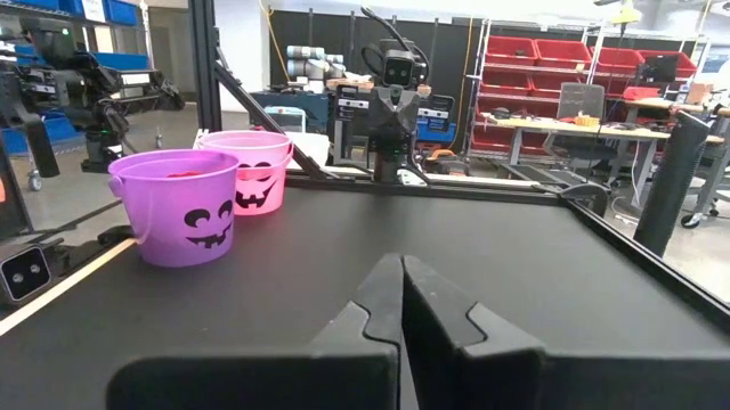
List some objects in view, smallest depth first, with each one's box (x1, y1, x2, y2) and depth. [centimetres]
- purple bucket: [108, 149, 238, 268], 40.6 cm
- pink bucket: [201, 131, 293, 215], 57.1 cm
- wooden desk: [490, 117, 724, 211], 308.0 cm
- wooden desk: [624, 98, 730, 116], 341.2 cm
- black office chair: [543, 82, 617, 167], 342.8 cm
- red plastic bin: [638, 50, 697, 79], 355.8 cm
- black computer monitor: [641, 55, 679, 83], 358.0 cm
- red plastic bin: [593, 77, 630, 98], 372.9 cm
- red plastic bin: [597, 48, 644, 75], 375.3 cm
- red plastic bin: [535, 40, 591, 71], 383.9 cm
- red plastic bin: [486, 36, 537, 66], 386.0 cm
- red plastic bin: [530, 75, 583, 98], 389.3 cm
- red plastic bin: [480, 72, 532, 96], 392.3 cm

